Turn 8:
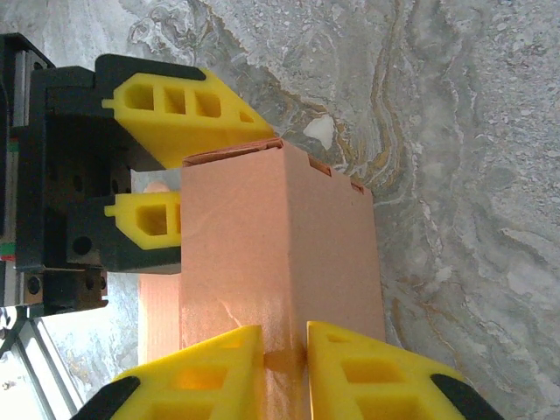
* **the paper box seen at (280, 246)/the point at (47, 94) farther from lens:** the point at (47, 94)
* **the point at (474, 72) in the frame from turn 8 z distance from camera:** 0.170m
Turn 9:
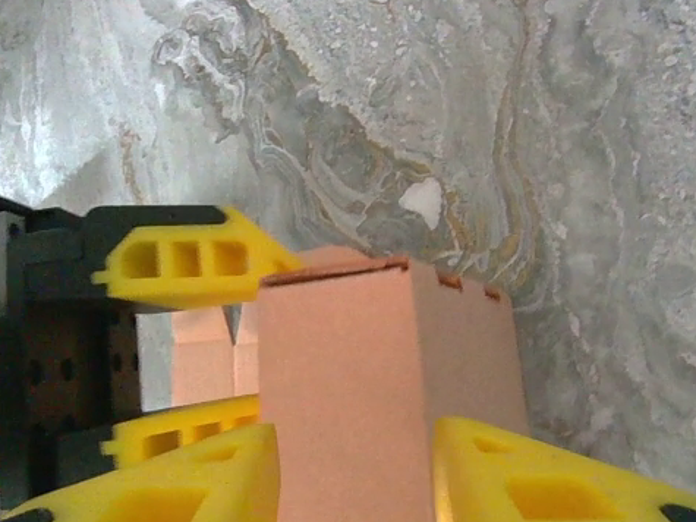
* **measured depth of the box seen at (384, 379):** 0.128m
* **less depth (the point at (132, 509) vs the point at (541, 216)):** the point at (132, 509)
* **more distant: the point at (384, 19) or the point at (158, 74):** the point at (158, 74)
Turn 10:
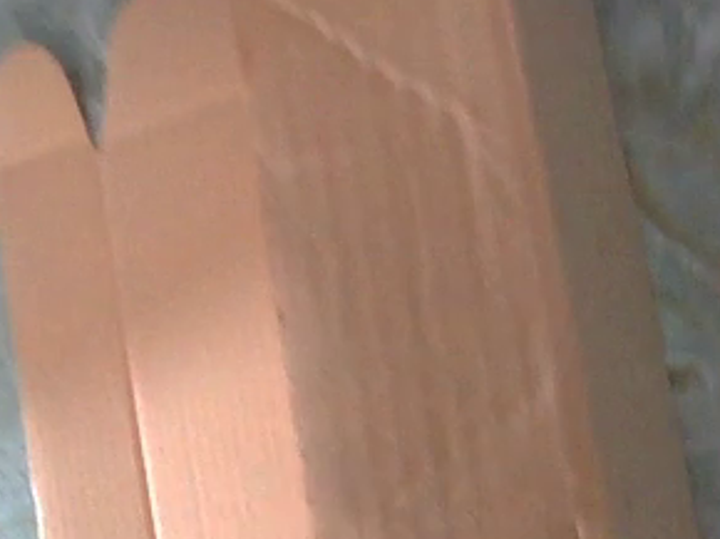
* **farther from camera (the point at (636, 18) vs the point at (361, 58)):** the point at (636, 18)
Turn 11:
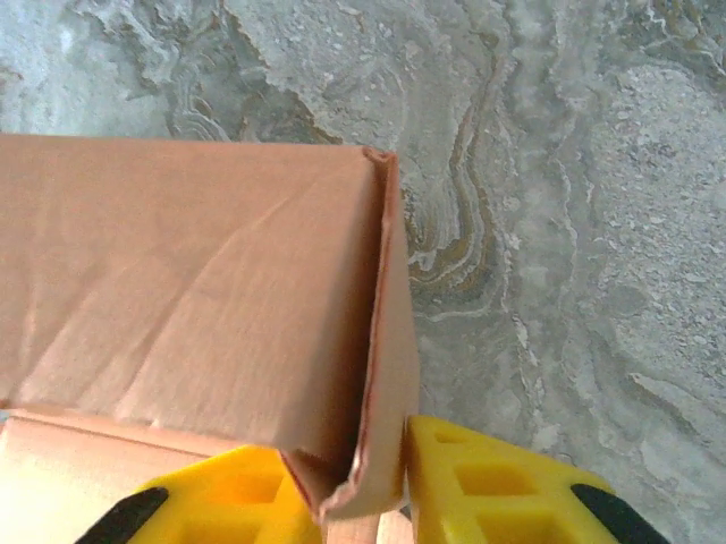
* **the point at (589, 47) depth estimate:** 0.184m
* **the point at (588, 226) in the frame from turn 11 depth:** 0.155m
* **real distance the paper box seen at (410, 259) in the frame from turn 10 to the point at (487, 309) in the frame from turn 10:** 0.012m
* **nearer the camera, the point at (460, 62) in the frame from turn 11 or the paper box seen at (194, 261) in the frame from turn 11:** the paper box seen at (194, 261) in the frame from turn 11
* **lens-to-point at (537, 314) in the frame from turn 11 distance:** 0.147m
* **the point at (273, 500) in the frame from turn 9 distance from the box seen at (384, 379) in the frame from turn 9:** 0.042m
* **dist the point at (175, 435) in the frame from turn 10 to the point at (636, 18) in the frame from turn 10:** 0.154m
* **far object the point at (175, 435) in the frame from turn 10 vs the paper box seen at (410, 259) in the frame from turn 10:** the point at (175, 435) in the frame from turn 10
